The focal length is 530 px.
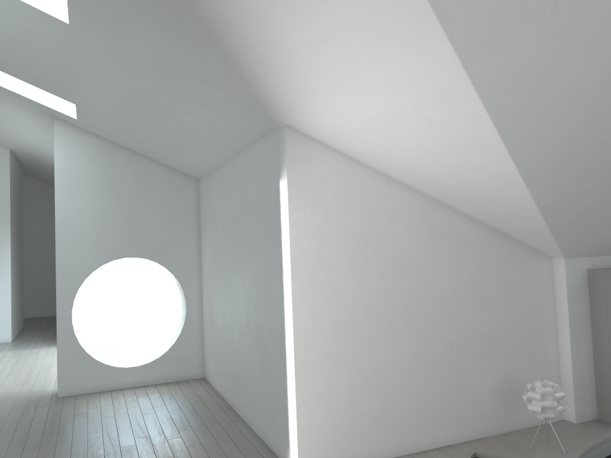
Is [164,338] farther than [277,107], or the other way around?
[164,338]

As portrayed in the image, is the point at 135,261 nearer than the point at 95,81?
No

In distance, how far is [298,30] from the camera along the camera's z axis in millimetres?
2665

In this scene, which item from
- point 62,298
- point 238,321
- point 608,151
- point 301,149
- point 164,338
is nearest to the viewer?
point 608,151

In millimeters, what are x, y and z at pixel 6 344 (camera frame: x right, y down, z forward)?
(-5742, 2520, 10149)

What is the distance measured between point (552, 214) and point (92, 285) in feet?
28.5

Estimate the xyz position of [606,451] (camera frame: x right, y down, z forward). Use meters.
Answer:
(2.47, 1.95, 4.34)

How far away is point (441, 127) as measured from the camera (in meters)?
3.15

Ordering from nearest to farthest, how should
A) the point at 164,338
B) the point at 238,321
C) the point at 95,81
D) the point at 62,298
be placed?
the point at 95,81 < the point at 238,321 < the point at 62,298 < the point at 164,338

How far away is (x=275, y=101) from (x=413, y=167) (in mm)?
1141

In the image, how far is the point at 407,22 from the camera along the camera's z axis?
230 cm

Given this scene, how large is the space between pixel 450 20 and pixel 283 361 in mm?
2820

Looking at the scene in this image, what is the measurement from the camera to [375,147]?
382cm

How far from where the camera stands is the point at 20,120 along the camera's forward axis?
742 cm

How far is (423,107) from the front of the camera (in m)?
2.99

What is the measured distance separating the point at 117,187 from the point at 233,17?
14.6ft

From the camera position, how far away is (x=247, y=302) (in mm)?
5013

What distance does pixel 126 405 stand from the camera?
5.85 metres

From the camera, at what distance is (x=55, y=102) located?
6100mm

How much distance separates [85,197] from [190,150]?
1.73 meters

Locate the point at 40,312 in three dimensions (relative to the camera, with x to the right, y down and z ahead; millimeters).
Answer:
(-7157, 2674, 14272)

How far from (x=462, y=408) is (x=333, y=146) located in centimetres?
244

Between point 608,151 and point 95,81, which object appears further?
point 95,81
